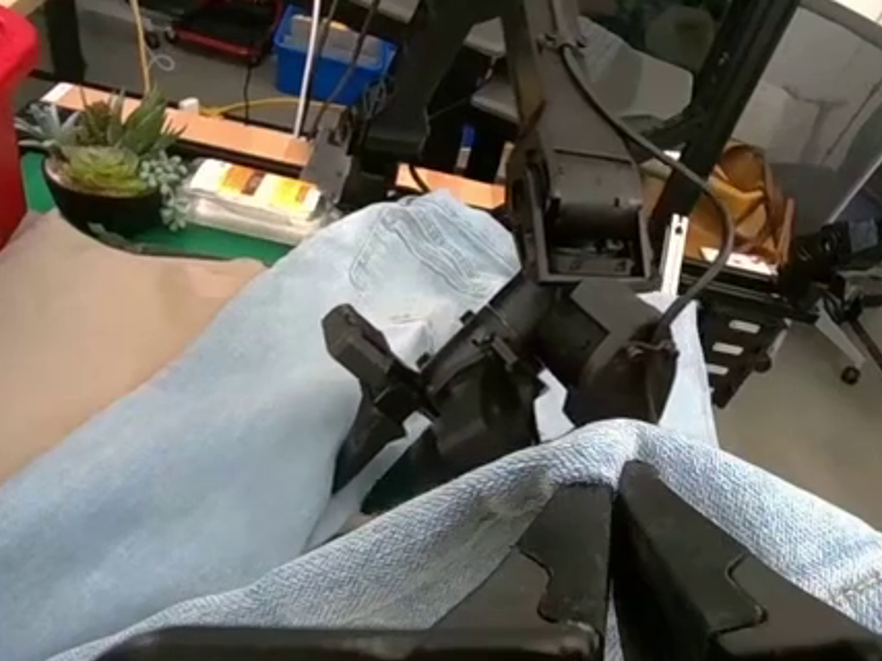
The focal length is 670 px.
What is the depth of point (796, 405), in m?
2.34
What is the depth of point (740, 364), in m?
1.00
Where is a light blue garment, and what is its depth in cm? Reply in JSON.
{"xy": [145, 533], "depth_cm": 32.8}
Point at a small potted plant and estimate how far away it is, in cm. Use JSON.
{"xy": [114, 176], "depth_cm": 61.3}
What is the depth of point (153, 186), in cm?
63.7
